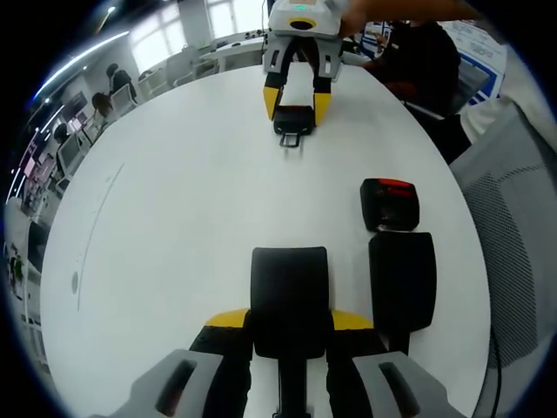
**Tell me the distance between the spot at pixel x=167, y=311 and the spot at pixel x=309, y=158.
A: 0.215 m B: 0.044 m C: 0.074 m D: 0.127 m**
A

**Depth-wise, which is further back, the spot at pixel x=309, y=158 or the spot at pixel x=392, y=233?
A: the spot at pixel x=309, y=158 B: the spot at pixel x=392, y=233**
A

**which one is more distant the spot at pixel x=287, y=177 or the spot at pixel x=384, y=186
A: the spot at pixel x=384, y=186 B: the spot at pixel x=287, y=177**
B

